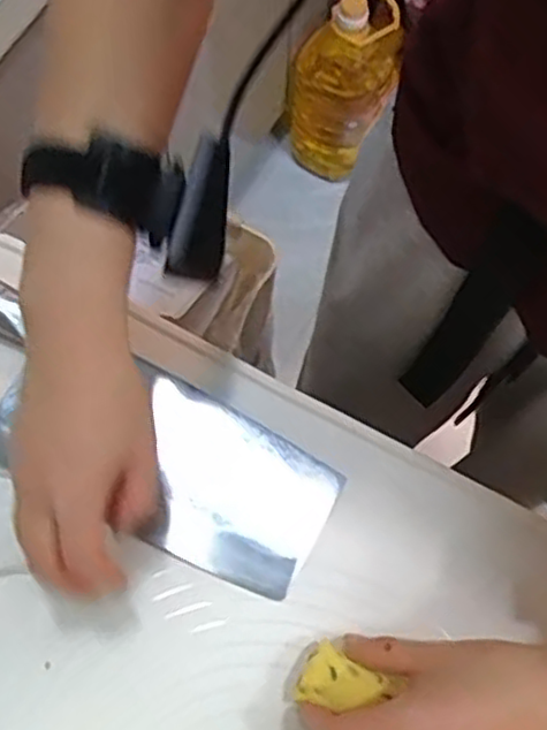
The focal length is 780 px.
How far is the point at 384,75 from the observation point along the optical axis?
1363 millimetres

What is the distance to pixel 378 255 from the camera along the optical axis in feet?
1.77

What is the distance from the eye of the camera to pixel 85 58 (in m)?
0.35

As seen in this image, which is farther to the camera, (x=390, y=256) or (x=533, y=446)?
(x=533, y=446)

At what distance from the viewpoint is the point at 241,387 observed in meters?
0.50

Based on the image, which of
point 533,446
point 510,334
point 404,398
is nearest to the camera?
point 510,334

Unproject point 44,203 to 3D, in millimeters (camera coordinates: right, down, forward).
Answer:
(-103, -72, 361)

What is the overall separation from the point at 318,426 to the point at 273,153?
3.503 feet

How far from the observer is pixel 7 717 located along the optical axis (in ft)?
1.39

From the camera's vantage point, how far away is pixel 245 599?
46.1 cm

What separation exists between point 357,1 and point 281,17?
126 millimetres

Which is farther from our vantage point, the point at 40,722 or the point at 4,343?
the point at 4,343

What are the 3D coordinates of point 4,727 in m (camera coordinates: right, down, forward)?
(-0.150, 0.202, 0.419)

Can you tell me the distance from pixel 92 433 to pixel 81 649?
0.16 metres

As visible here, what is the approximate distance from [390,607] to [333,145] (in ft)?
3.61

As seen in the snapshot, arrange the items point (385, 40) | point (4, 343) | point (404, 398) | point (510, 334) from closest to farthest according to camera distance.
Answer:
point (510, 334) < point (4, 343) < point (404, 398) < point (385, 40)

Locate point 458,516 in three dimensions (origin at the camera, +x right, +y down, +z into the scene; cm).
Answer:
(11.3, 9.3, 46.8)

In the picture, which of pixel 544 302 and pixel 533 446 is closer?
pixel 544 302

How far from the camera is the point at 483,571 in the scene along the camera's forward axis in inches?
18.00

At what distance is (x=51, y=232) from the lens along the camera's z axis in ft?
1.19

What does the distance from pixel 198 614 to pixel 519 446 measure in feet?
0.91

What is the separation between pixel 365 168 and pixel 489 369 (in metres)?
0.17

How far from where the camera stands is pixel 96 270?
0.36 m
